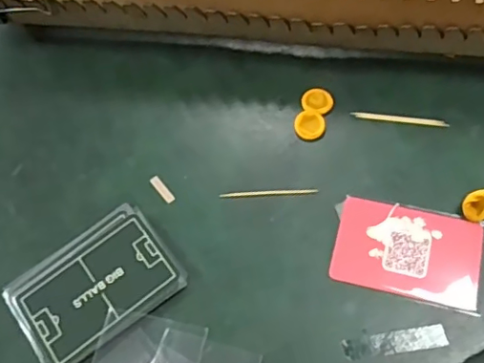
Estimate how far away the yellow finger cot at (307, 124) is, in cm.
36.7
